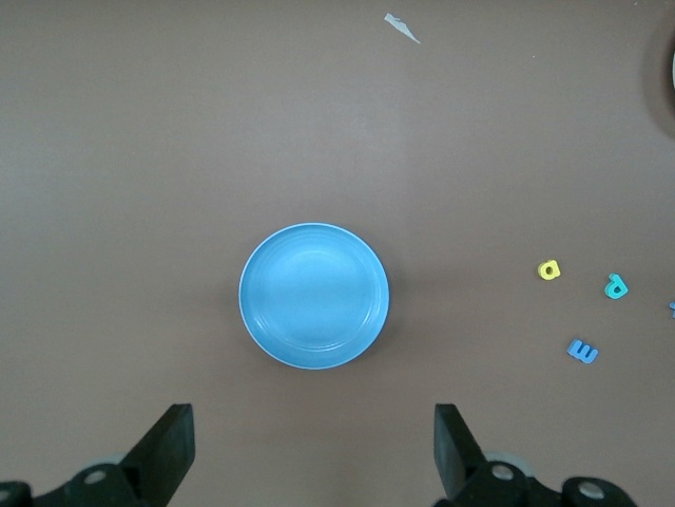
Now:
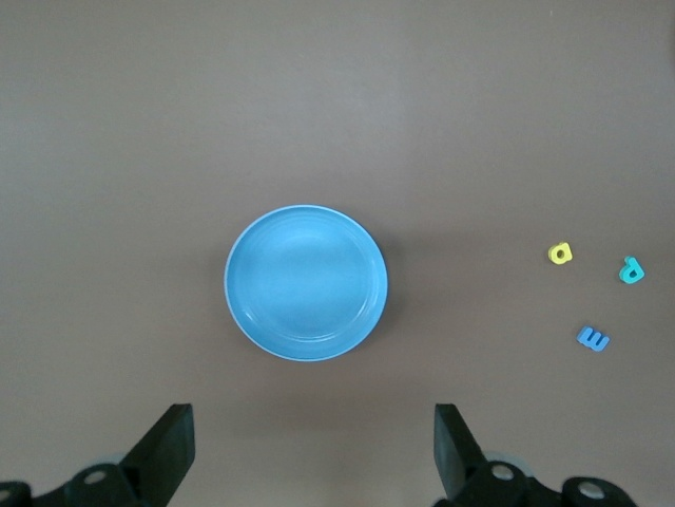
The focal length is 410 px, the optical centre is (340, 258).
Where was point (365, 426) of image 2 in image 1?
[367, 433]
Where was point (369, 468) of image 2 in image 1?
[371, 475]
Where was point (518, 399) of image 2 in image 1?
[513, 409]
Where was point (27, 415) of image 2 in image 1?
[49, 418]
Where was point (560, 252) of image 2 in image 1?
[549, 269]
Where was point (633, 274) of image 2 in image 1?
[617, 289]
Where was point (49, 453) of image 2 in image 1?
[66, 456]
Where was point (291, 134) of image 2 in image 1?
[302, 159]
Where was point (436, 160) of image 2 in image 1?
[433, 183]
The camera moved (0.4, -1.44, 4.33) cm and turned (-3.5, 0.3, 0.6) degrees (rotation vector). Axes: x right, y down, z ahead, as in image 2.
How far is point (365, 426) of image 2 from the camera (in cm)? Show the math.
Same point in image 1: (367, 433)
Lens distortion: small
Corrected for the turn = (367, 433) rotated by (3.5, -0.3, -0.6) degrees = (366, 404)
Disparity in y = 404 - 426 = -22 px
Pixels from centre = 404 - 258 = 146 px
Depth = (focal length · move down - pixels from centre · move ahead) / disparity = (410 · (-1.44) - 146 · 4.33) / (-22) = (-590.4 - 632.18) / (-22) = -1222.58 / (-22) = 55.6 cm
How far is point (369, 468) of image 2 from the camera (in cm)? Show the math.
Same point in image 1: (371, 475)
Lens distortion: small
Corrected for the turn = (371, 475) rotated by (3.5, -0.3, -0.6) degrees = (370, 444)
Disparity in y = 444 - 468 = -24 px
Pixels from centre = 444 - 258 = 186 px
Depth = (focal length · move down - pixels from centre · move ahead) / disparity = (410 · (-1.44) - 186 · 4.33) / (-24) = (-590.4 - 805.38) / (-24) = -1395.78 / (-24) = 58.2 cm
